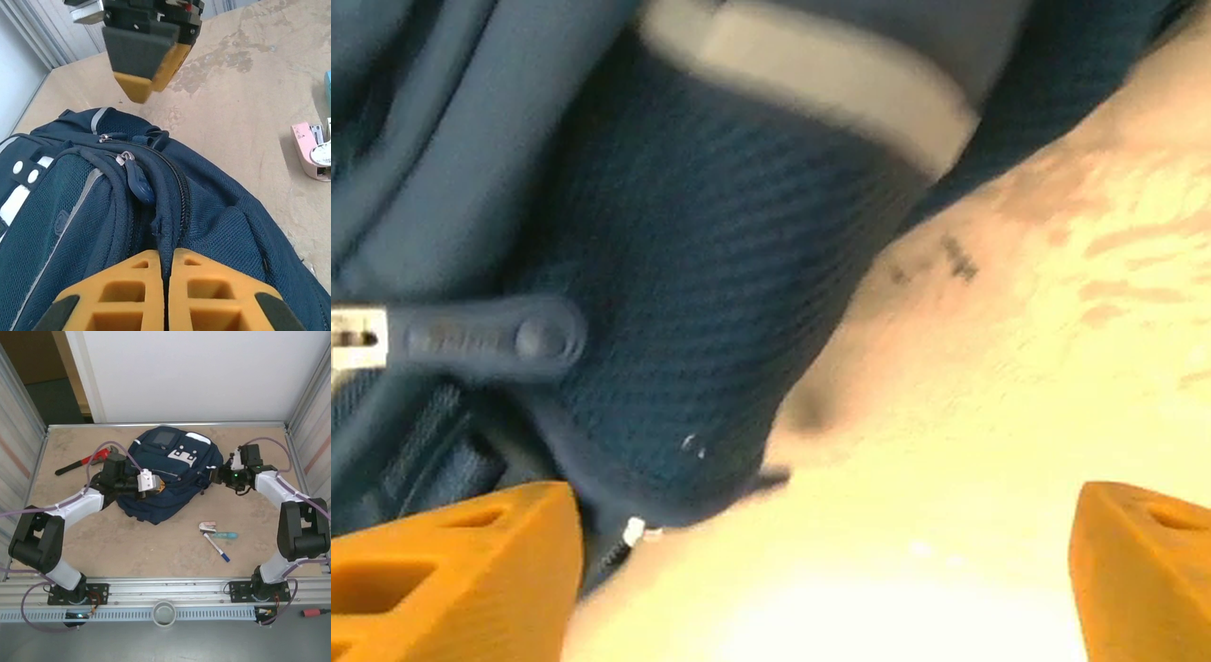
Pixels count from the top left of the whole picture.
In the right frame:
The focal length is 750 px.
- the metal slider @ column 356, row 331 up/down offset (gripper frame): up: 0.007 meters
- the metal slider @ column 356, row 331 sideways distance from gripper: left: 0.076 meters
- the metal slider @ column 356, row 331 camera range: 0.119 meters
